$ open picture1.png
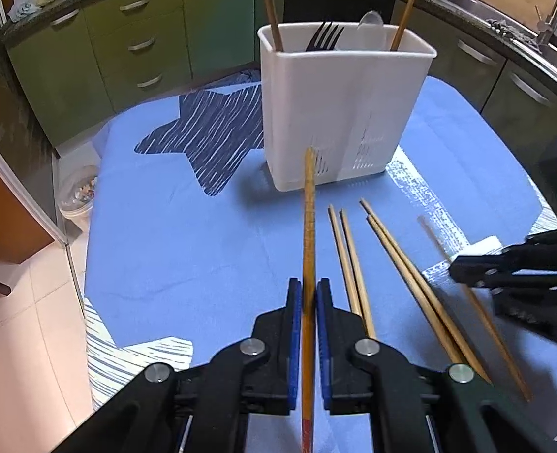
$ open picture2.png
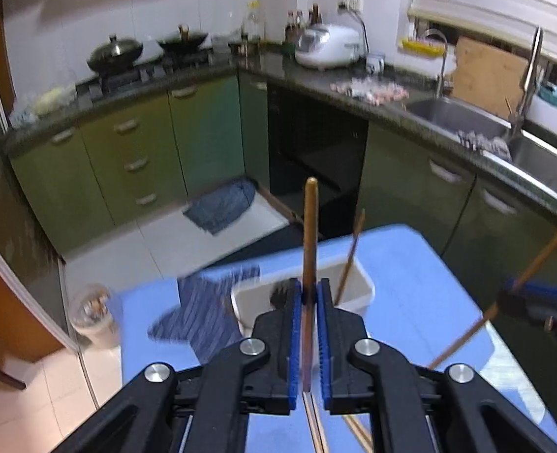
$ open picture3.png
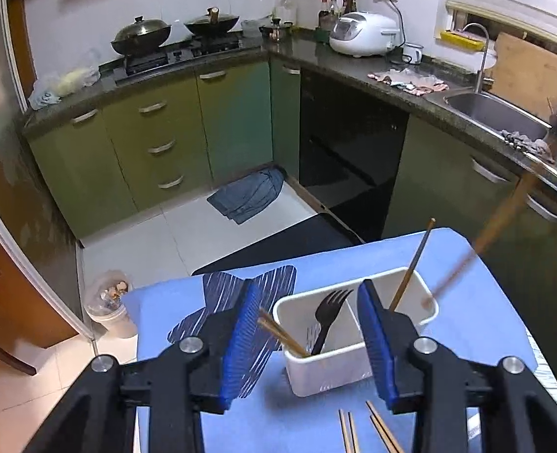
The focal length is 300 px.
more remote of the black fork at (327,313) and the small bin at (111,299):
the small bin
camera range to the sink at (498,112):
78.1 cm
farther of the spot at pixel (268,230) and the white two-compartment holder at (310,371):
the spot at pixel (268,230)
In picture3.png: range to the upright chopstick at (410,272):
27.4 cm
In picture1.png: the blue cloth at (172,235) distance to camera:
28.7 cm
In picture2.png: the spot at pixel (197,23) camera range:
161.7 cm
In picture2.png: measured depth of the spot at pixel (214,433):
5.1 cm
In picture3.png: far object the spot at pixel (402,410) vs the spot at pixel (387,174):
the spot at pixel (387,174)
